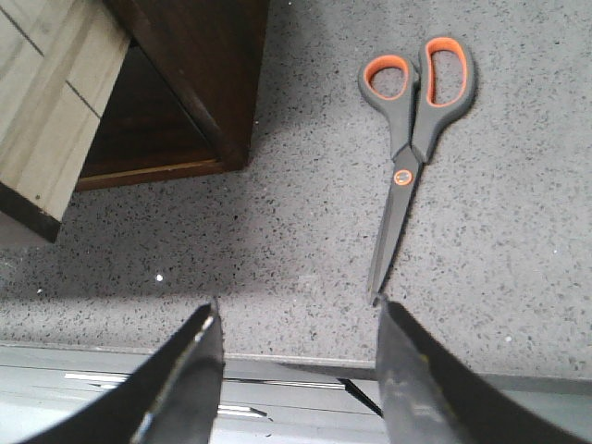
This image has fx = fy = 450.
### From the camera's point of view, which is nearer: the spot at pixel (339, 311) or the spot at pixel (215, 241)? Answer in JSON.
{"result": "spot at pixel (339, 311)"}

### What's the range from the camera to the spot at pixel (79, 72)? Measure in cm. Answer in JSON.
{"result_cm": 17.8}

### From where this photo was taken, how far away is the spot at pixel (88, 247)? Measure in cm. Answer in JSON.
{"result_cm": 33.6}

